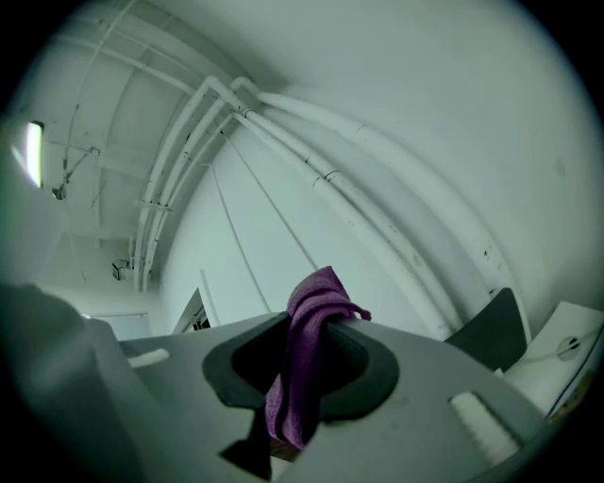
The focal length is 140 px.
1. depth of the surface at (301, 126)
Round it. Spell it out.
sixty-five centimetres
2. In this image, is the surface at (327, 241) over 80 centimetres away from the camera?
no
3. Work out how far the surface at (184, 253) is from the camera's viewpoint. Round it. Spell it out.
one hundred twenty-six centimetres
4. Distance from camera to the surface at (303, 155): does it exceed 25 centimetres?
yes
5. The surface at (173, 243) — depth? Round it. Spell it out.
one hundred fifty-eight centimetres
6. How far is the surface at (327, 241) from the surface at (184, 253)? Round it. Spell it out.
one hundred fifty-three centimetres
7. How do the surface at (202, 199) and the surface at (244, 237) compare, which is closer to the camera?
the surface at (244, 237)
